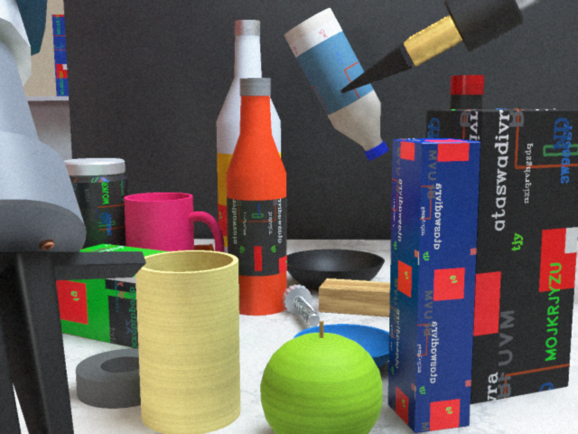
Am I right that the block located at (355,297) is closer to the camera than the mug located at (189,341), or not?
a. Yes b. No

b

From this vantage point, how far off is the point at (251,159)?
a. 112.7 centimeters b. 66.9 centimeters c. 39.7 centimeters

b

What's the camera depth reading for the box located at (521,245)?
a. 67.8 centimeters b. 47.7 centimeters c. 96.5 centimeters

b

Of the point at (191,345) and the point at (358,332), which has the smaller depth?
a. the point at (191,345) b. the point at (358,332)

a

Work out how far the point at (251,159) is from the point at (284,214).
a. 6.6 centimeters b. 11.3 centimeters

a

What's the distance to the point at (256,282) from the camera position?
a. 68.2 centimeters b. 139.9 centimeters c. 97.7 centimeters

a

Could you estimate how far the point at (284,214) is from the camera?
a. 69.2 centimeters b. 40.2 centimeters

a

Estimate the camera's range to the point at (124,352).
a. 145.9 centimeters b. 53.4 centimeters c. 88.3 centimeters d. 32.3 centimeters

b

